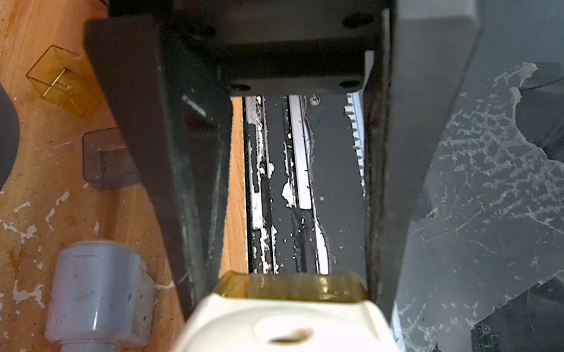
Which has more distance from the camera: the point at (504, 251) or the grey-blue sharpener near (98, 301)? The point at (504, 251).
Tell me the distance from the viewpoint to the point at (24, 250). 352 millimeters.
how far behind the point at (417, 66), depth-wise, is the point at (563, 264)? 304 millimeters.
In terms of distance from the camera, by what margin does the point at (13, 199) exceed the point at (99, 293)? 111 millimeters.
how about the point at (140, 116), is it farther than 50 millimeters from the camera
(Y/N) Y.
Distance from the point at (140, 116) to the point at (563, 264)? 439 millimeters.
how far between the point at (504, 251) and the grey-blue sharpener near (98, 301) 364 millimeters.
